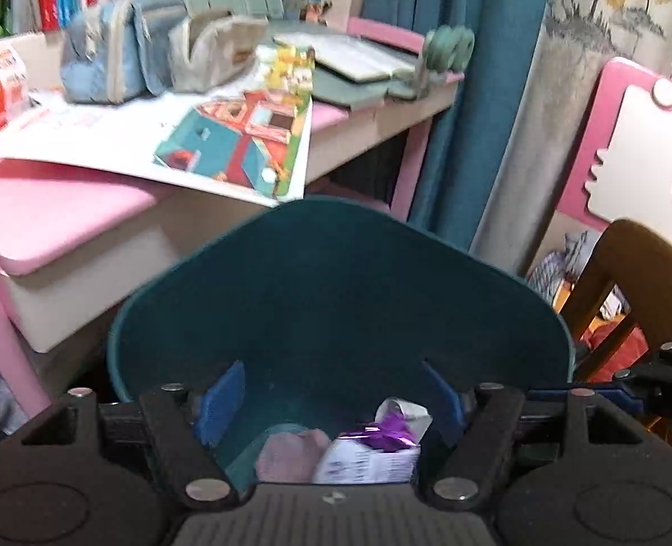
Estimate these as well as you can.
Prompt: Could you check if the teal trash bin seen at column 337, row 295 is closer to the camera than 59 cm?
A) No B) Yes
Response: B

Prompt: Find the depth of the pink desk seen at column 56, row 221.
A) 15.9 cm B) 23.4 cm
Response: B

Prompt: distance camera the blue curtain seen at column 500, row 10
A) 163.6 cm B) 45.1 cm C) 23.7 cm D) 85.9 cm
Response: D

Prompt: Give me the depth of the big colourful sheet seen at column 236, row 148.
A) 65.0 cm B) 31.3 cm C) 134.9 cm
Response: B

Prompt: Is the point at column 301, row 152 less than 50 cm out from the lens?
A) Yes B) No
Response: A

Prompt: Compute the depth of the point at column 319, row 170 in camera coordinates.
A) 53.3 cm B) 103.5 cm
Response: A

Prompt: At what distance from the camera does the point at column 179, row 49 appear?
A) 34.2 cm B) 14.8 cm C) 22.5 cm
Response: A

